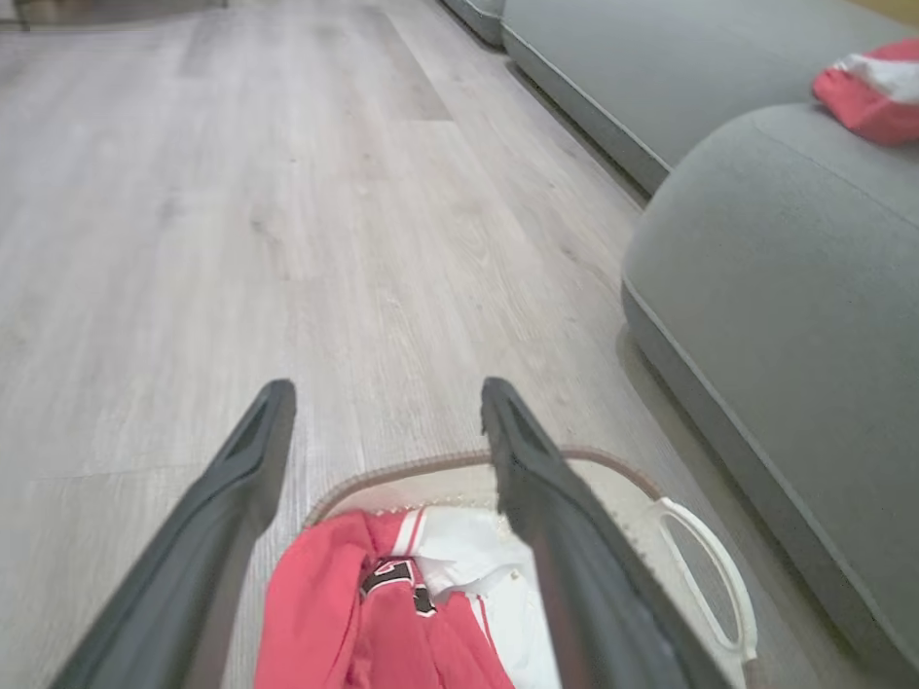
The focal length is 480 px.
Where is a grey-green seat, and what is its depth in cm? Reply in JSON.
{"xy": [832, 291], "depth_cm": 37.4}
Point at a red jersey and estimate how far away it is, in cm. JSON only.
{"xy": [354, 622], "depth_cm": 30.1}
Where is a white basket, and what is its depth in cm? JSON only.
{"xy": [707, 565], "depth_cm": 33.3}
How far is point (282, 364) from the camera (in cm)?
63.6
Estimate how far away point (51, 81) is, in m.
1.257
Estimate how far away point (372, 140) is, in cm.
111.8
